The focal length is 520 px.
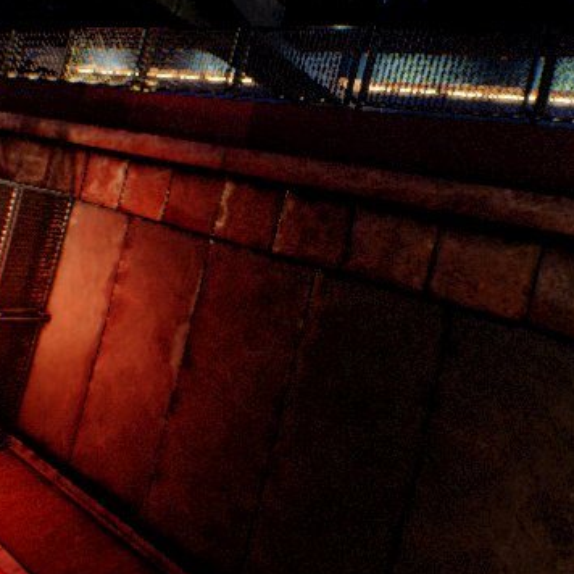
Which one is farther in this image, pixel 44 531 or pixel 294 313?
pixel 44 531

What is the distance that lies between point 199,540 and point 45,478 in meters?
3.46

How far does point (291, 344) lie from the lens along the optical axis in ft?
24.4

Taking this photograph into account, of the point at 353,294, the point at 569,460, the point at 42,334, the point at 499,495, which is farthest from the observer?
the point at 42,334

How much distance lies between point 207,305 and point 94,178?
3.87 metres

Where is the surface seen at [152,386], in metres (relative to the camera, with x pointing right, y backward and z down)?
(-2.17, -8.91, 1.56)

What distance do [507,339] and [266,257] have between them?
3549 mm

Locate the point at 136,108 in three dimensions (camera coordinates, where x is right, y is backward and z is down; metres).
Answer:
(-2.88, -9.85, -3.48)

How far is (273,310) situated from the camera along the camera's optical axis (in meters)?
7.62

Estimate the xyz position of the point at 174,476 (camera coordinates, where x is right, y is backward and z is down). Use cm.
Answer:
(-168, -850, 284)

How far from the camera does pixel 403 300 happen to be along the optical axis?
6.48m

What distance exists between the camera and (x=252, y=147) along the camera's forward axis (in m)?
8.19

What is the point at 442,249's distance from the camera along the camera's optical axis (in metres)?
6.17

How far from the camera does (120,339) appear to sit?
31.1 ft

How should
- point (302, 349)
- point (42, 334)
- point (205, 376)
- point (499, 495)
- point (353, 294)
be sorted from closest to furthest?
1. point (499, 495)
2. point (353, 294)
3. point (302, 349)
4. point (205, 376)
5. point (42, 334)

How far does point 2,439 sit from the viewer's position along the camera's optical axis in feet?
35.6

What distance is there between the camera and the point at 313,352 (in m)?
7.19

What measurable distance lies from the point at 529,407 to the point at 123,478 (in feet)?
21.7

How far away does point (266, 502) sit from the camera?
7.51 m

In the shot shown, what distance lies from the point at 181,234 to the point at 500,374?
5432 mm

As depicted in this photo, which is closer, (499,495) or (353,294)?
(499,495)

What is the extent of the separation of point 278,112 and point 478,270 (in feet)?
13.3

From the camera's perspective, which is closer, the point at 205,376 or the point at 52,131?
the point at 205,376
